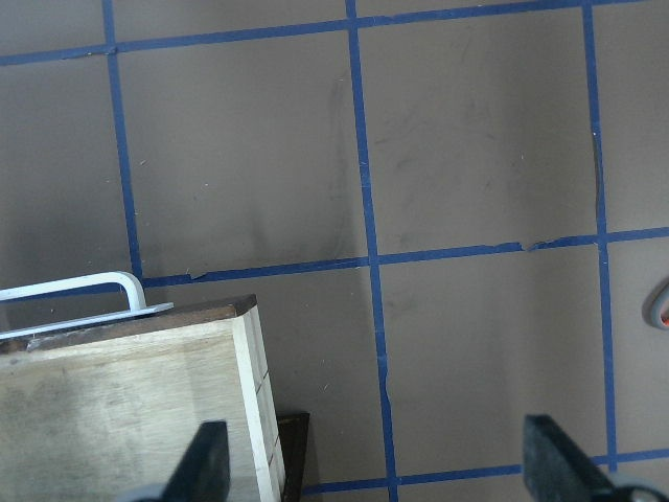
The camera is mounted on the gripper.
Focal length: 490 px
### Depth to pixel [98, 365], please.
Approx. 38.4 cm

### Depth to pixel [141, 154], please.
Approx. 49.3 cm

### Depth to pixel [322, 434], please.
Approx. 51.4 cm

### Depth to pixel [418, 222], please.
Approx. 50.0 cm

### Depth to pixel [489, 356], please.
Approx. 51.0 cm

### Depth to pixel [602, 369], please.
Approx. 51.2 cm

